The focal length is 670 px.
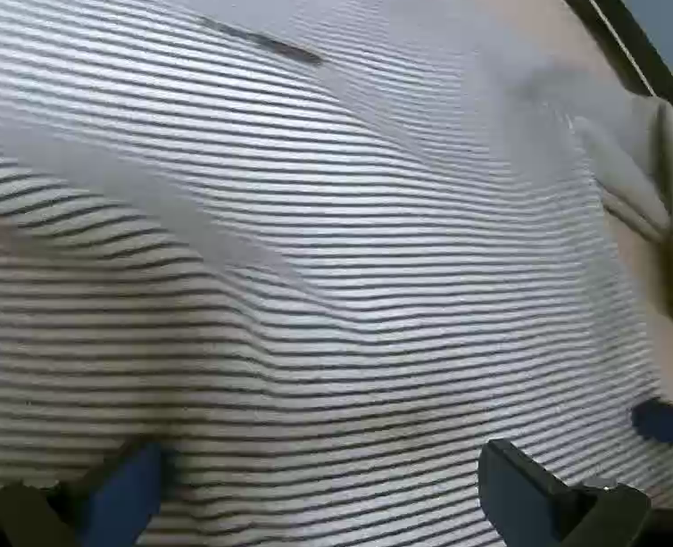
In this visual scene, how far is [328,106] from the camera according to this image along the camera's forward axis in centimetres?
22.6

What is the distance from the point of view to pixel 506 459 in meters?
0.129

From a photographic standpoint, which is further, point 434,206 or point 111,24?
point 434,206

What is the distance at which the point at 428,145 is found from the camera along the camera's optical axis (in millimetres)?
251

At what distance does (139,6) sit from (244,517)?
15.7 centimetres

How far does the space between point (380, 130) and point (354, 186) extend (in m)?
0.031

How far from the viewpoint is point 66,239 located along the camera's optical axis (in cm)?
15.4

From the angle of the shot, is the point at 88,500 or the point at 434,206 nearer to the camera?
the point at 88,500

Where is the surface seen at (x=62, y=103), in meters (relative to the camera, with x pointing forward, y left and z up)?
(0.171, 0.076, 0.048)

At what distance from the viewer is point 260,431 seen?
16.0 centimetres

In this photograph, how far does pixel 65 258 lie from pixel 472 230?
0.145 m

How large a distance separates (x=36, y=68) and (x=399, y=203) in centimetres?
12.5

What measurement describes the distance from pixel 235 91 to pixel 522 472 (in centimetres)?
14.5

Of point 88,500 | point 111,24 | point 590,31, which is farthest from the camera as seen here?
point 590,31

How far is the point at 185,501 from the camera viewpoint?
14.6cm

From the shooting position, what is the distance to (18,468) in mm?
129

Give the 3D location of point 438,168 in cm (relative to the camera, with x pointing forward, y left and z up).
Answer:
(24.6, -3.8, 3.9)

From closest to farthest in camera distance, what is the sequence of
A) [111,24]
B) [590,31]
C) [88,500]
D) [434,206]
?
1. [88,500]
2. [111,24]
3. [434,206]
4. [590,31]

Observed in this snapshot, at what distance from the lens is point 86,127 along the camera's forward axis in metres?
0.172

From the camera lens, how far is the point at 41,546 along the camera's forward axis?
0.254 ft

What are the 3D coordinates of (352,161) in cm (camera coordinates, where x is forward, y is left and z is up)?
(22.2, -0.5, 3.8)

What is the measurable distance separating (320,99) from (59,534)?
176 millimetres
